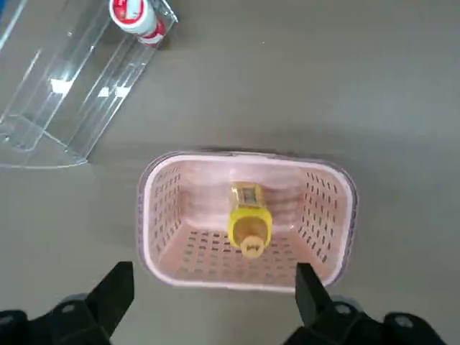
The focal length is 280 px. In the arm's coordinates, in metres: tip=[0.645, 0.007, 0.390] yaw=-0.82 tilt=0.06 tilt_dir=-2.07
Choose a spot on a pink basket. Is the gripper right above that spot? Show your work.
Pink basket: pixel (327, 209)
Going straight down, the gripper lands at: (226, 165)
Offset right in the image ≈ 0.160 m
Offset up in the image ≈ -0.055 m
Image right, in the arm's axes = (cos(yaw), sin(yaw)) = (cos(-0.82), sin(-0.82)) = (0.682, -0.731)
Image up, in the arm's axes = (-sin(yaw), cos(yaw)) = (0.731, 0.682)
Move = offset right * image right + offset up * image up = 0.160 * (0.682, -0.731) + (-0.055) * (0.731, 0.682) = (0.069, -0.154) m
Target = tip + move = (0.645, 0.007) + (0.069, -0.154) = (0.714, -0.147) m
Length of the move = sqrt(0.069^2 + (-0.154)^2) = 0.169 m
Lined up (within 0.02 m)? 0.169 >= 0.02, so no
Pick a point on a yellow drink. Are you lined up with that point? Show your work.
Yellow drink: pixel (249, 219)
Going straight down, the gripper lands at: (226, 165)
Offset right in the image ≈ 0.033 m
Offset up in the image ≈ -0.047 m
Image right, in the arm's axes = (cos(yaw), sin(yaw)) = (cos(-0.82), sin(-0.82)) = (0.682, -0.731)
Image up, in the arm's axes = (-sin(yaw), cos(yaw)) = (0.731, 0.682)
Move = offset right * image right + offset up * image up = 0.033 * (0.682, -0.731) + (-0.047) * (0.731, 0.682) = (-0.012, -0.056) m
Target = tip + move = (0.645, 0.007) + (-0.012, -0.056) = (0.633, -0.049) m
Length of the move = sqrt((-0.012)^2 + (-0.056)^2) = 0.057 m
Lined up (within 0.02 m)? 0.057 >= 0.02, so no
